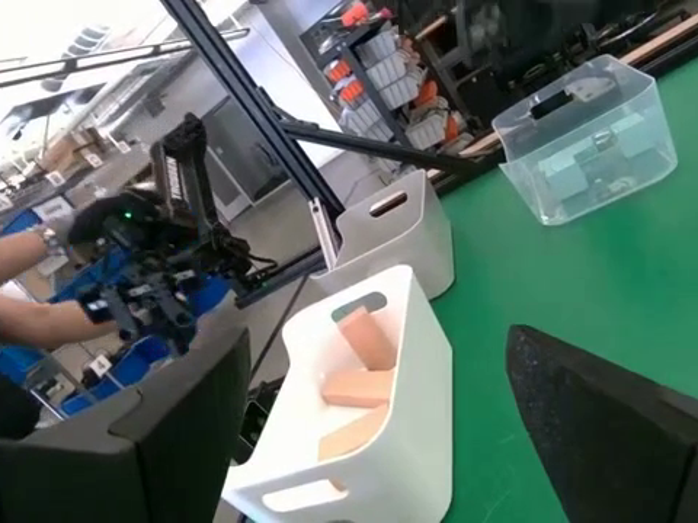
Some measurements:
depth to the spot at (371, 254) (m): 0.46
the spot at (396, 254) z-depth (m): 0.46
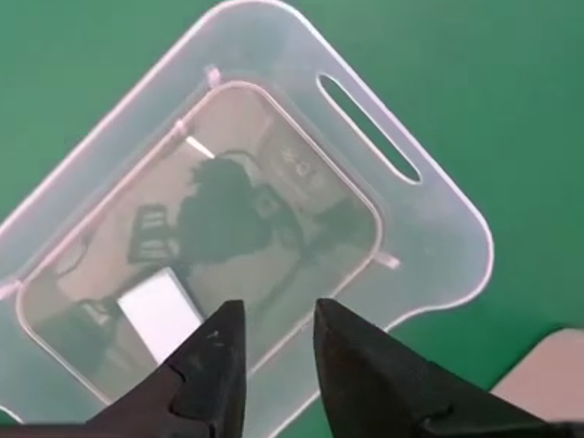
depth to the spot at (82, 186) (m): 0.23
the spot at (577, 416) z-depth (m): 0.22
